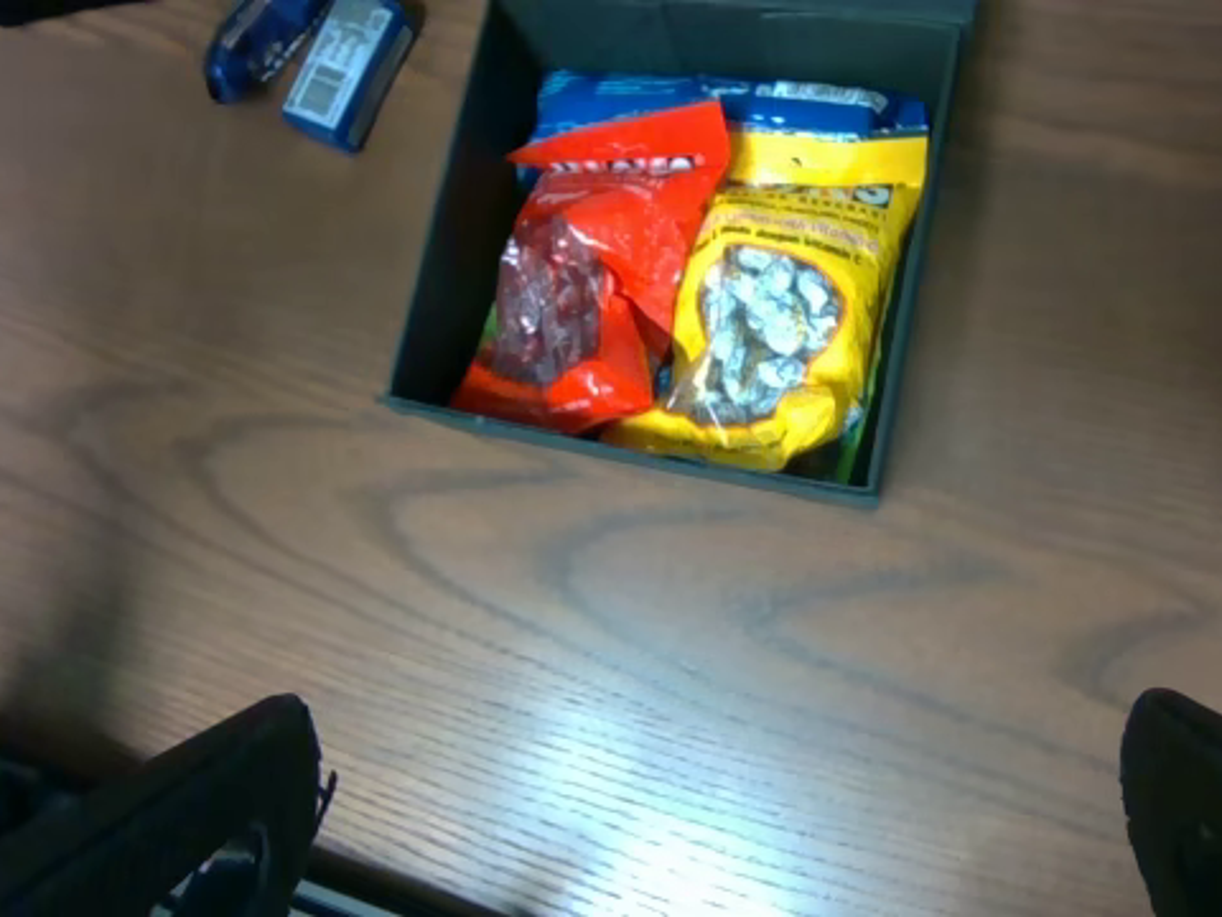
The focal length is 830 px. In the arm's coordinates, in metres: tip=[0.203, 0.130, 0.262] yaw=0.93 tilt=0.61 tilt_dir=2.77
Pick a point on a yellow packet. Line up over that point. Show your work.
Yellow packet: pixel (798, 250)
Going straight down, the gripper lands at: (825, 633)
Error right in the image ≈ -0.006 m
Error up in the image ≈ 0.149 m
Image right, in the arm's axes = (cos(yaw), sin(yaw)) = (cos(0.93), sin(0.93)) = (0.598, 0.802)
Image up, in the arm's axes = (-sin(yaw), cos(yaw)) = (-0.802, 0.598)
Move = error right * image right + error up * image up = -0.006 * (0.598, 0.802) + 0.149 * (-0.802, 0.598) = (-0.123, 0.084) m
Goal = tip + move = (0.203, 0.130) + (-0.123, 0.084) = (0.080, 0.214) m
Distance to move = sqrt((-0.123)^2 + 0.084^2) = 0.149 m
Lined up already (within 0.02 m)? 0.149 >= 0.02, so no
